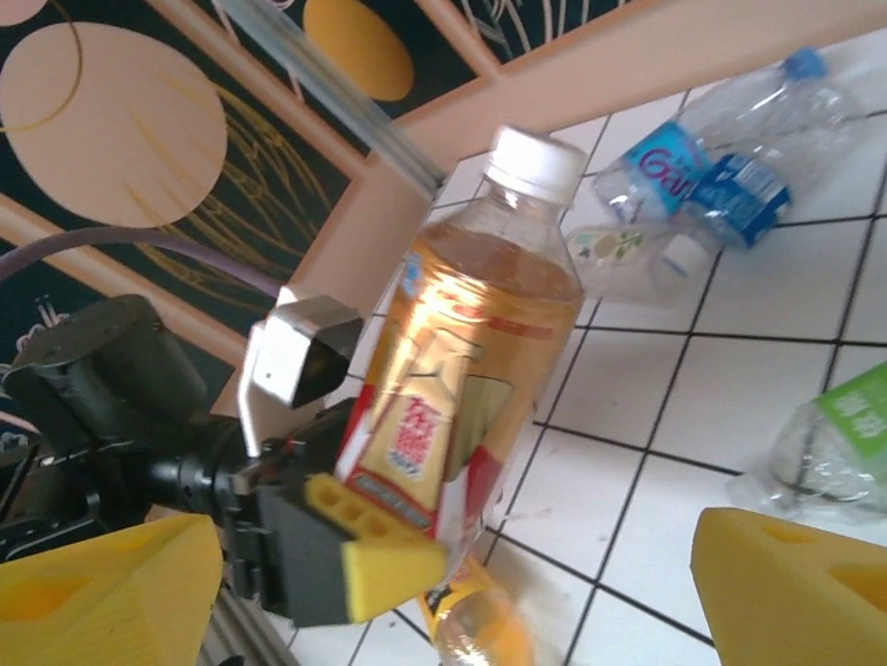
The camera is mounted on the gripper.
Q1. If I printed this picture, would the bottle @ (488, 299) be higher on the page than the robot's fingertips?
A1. Yes.

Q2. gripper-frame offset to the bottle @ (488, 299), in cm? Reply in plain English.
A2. Estimate: 1.2 cm to the right, 0.6 cm up and 9.3 cm forward.

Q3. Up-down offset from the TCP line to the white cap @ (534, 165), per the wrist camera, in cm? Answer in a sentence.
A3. Offset is 4.3 cm up.

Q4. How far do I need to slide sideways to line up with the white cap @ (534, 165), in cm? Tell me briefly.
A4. 2.7 cm to the right, more or less.

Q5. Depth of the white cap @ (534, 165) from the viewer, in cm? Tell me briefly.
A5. Somewhere near 18.0 cm.

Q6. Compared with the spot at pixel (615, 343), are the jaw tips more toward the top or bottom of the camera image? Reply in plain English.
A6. The jaw tips are closer to the bottom edge than the spot at pixel (615, 343).

